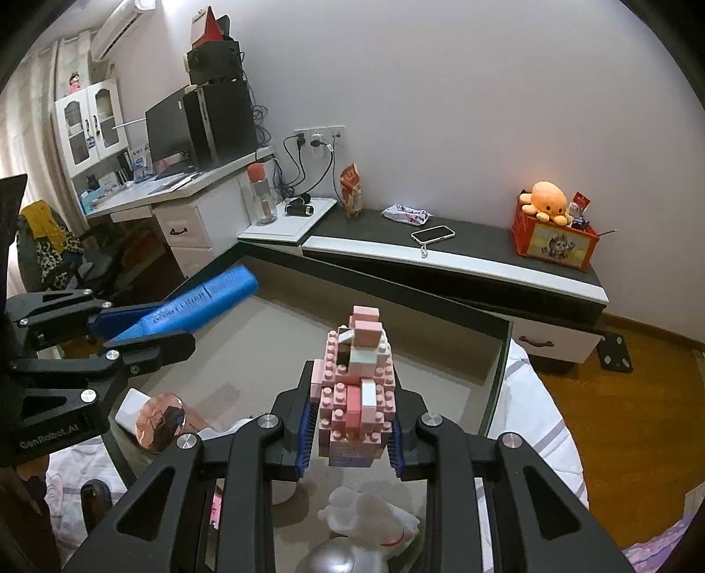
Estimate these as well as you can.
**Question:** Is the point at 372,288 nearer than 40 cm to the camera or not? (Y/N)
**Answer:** Y

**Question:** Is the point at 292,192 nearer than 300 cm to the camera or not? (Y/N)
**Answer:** Y

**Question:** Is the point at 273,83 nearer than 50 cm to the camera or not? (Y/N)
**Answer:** N

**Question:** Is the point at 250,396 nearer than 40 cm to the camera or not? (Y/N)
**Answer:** Y

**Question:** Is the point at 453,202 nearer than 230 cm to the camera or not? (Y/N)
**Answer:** Y

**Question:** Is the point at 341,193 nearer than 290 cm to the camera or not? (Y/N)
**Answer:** Y

